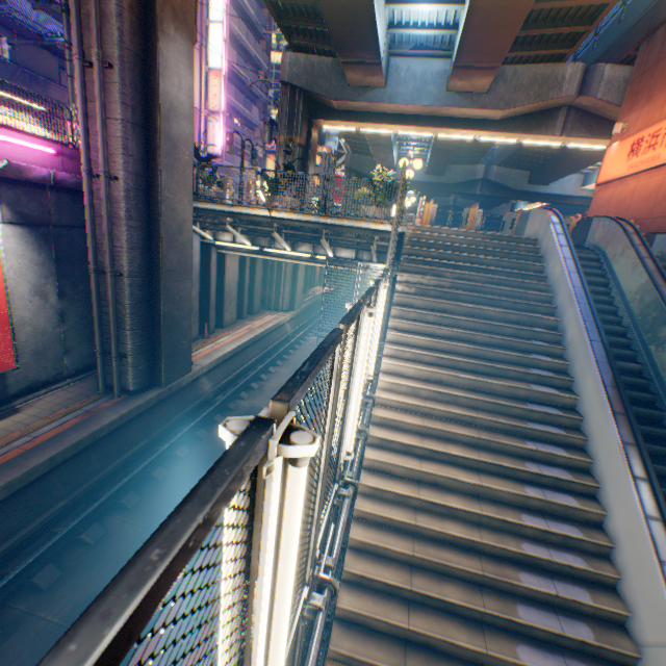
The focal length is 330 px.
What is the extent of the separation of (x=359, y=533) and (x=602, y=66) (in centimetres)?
2367

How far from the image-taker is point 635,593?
181 inches

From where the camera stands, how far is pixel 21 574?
6051 mm

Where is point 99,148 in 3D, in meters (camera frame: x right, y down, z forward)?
(-6.15, -4.86, 8.77)

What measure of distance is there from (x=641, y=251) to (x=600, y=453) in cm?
629

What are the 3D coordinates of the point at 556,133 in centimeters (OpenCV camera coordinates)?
(1253, -1118, 1869)

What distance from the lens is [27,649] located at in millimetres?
5211

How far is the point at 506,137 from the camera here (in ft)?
65.0

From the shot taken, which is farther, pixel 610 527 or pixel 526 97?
pixel 526 97

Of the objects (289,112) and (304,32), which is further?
(289,112)

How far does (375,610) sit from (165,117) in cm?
1203

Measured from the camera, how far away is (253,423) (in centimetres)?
106

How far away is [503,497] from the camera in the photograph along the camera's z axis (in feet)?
18.7

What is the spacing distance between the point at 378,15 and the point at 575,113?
12.6 meters

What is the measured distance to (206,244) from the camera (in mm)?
15805

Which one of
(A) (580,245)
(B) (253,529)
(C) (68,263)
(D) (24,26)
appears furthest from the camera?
(D) (24,26)

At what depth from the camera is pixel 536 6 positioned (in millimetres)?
13133

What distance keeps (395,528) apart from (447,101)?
20.9 metres

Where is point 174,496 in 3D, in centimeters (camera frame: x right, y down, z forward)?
(-401, 414, 841)

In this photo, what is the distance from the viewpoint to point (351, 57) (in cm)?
1606

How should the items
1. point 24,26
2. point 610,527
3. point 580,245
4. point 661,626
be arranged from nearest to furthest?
1. point 661,626
2. point 610,527
3. point 580,245
4. point 24,26

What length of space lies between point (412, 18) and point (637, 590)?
20772 millimetres
